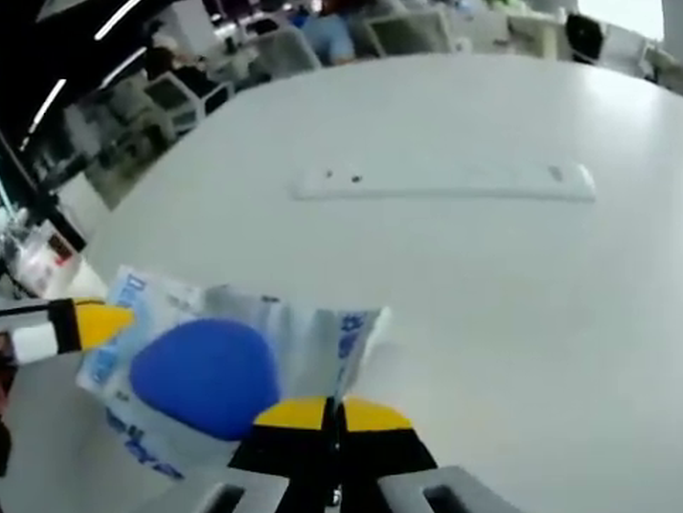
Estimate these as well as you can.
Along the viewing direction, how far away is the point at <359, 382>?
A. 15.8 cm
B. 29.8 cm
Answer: A. 15.8 cm
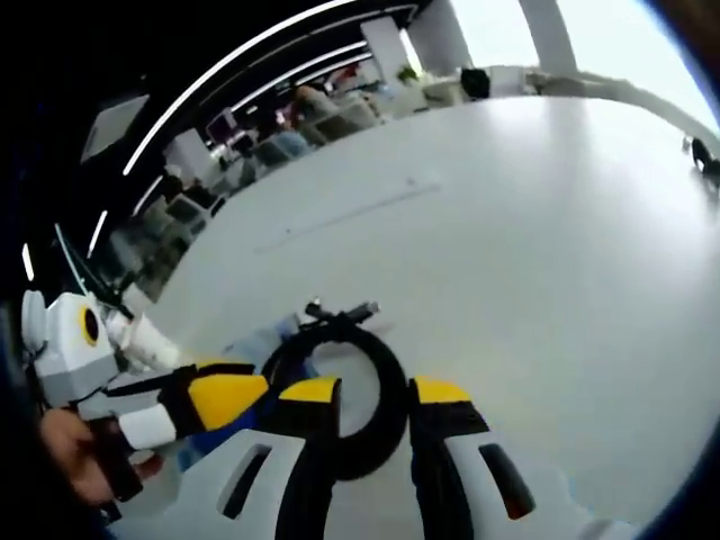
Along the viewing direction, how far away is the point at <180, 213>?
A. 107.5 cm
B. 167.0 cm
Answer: B. 167.0 cm
